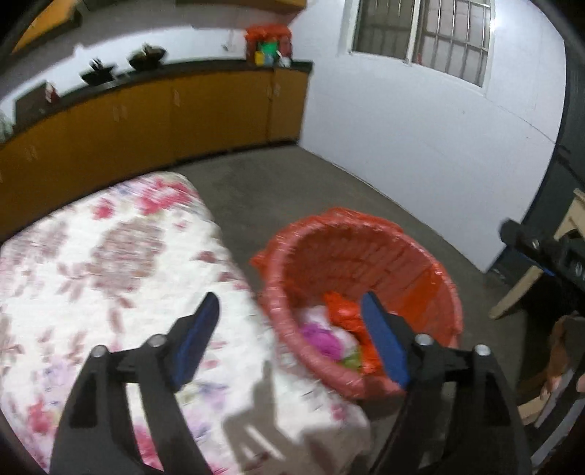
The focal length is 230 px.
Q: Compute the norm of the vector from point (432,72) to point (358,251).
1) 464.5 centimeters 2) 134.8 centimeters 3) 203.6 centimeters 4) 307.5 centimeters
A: 2
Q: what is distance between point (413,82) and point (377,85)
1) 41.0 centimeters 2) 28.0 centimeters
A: 2
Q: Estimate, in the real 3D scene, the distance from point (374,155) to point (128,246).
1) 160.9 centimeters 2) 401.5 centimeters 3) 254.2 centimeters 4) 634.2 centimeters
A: 1
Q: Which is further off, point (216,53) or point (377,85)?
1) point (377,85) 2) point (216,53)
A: 2
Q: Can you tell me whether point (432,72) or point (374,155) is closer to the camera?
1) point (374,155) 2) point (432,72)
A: 2
